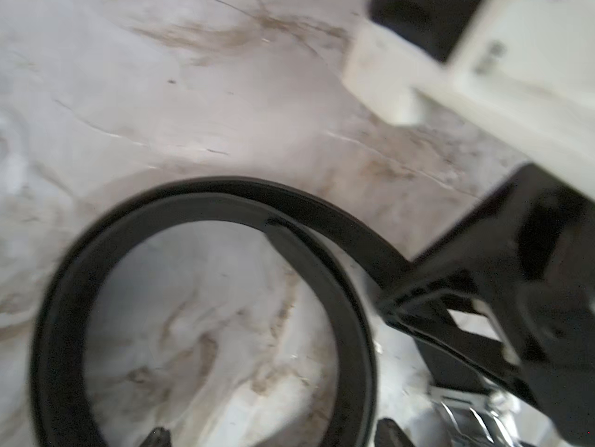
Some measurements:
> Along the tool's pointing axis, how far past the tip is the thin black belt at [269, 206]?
about 8.4 centimetres
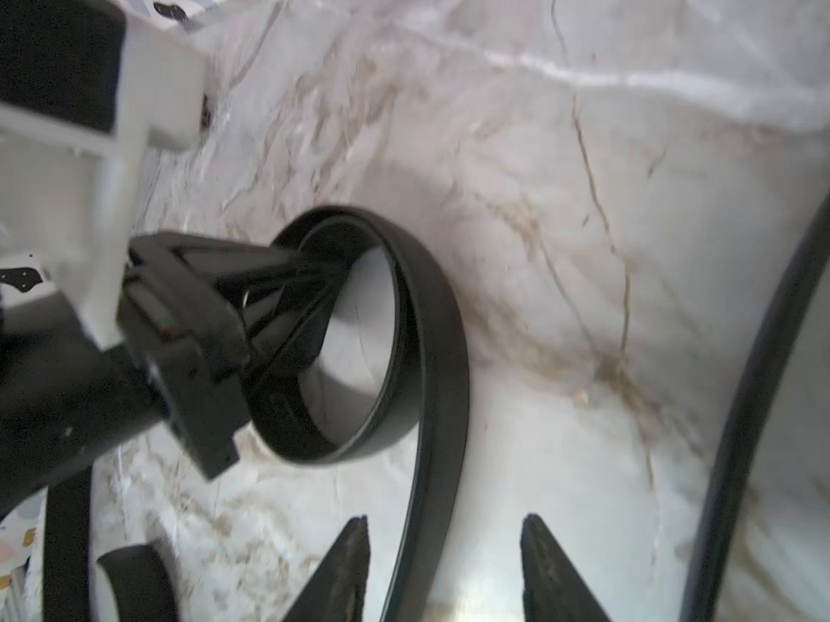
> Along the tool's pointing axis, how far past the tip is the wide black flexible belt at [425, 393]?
about 5.4 centimetres
